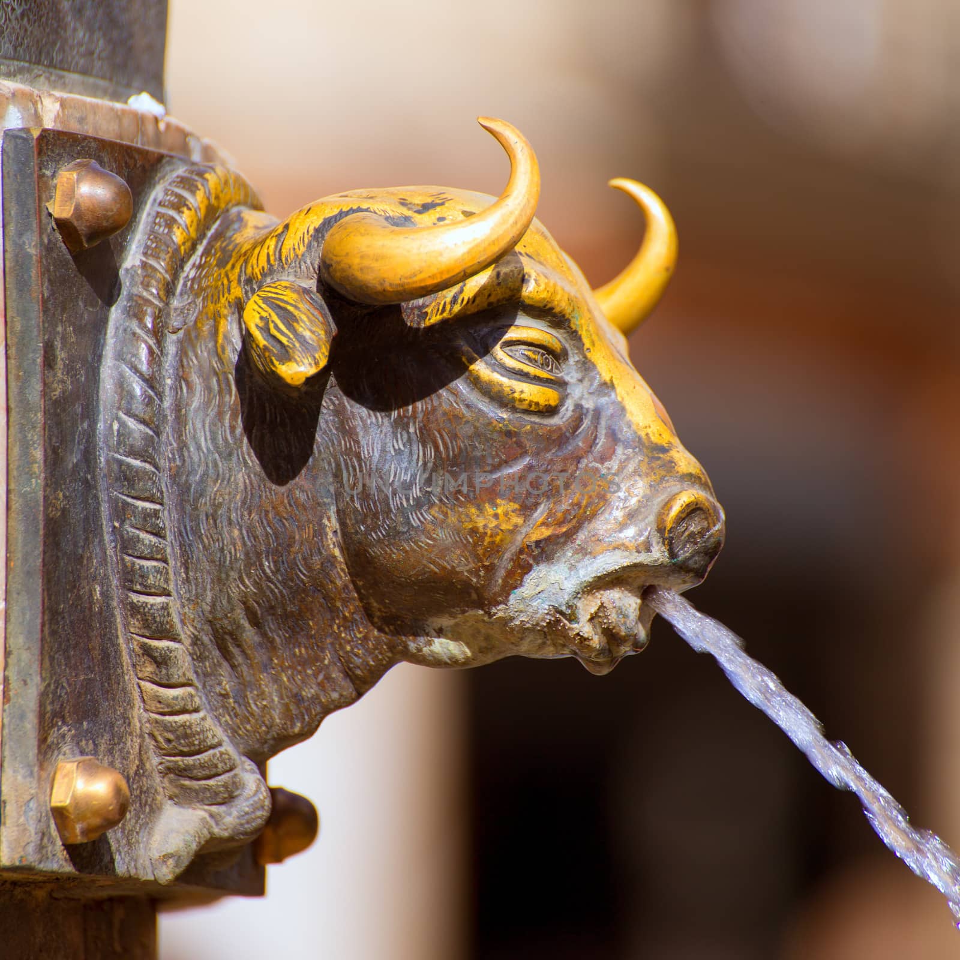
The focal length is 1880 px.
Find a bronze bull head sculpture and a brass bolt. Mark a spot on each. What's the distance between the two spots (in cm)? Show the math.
Bronze bull head sculpture: pixel (372, 465), depth ≈ 59.7 cm
Brass bolt: pixel (89, 204), depth ≈ 57.6 cm
Offset across the image ≈ 11.7 cm
Depth offset = 59.7 - 57.6 = 2.1 cm
Total distance = sqrt(offset across the image^2 + depth offset^2) = sqrt(11.7^2 + 2.1^2) = 11.9 cm
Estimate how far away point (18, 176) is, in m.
0.565
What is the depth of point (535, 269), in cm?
59.8
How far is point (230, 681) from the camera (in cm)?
62.2
